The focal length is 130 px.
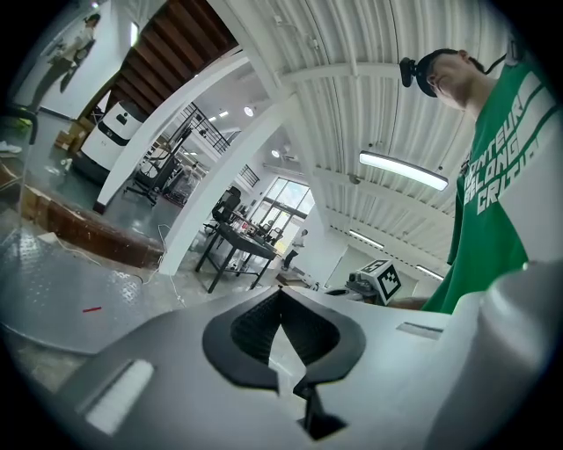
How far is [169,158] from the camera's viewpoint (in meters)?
1.799

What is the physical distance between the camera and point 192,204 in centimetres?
125.6

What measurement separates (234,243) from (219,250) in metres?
0.889

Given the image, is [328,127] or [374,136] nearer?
[374,136]

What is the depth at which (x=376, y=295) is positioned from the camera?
198 millimetres

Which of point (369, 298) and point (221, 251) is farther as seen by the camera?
point (221, 251)

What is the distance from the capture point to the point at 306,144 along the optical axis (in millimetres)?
2198

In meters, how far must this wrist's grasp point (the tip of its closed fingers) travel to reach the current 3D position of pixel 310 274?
5.627

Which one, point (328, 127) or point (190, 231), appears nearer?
point (190, 231)

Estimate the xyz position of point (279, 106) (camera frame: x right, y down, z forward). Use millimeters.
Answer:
(-13, -1534, 1433)

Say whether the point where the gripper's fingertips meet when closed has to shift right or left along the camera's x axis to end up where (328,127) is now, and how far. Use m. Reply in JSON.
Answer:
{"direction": "right", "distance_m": 0.731}

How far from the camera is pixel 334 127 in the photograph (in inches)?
65.29

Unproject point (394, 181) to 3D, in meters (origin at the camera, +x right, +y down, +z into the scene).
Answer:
(1.909, -0.690, 1.776)

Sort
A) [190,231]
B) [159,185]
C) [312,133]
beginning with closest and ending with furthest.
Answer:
[190,231], [312,133], [159,185]

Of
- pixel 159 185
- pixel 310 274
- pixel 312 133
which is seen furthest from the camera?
pixel 310 274

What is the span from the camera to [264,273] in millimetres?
3460

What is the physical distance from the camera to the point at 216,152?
246.29 inches

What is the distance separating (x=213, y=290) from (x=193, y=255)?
547 millimetres

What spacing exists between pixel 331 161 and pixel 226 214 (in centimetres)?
249.3

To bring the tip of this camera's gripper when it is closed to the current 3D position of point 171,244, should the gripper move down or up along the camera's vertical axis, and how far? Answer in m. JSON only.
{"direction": "down", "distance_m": 0.180}

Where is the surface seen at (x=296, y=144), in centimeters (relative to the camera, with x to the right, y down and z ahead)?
(29.4, -139.0, 216.0)

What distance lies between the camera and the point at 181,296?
1.089 m

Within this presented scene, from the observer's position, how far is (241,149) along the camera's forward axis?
1.349 meters

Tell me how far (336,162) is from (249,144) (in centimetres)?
172.7

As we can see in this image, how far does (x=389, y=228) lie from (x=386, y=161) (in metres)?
2.574

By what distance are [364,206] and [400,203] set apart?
107.5 centimetres

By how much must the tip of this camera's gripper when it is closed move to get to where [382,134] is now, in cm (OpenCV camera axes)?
(131.6, -119.7, 118.4)
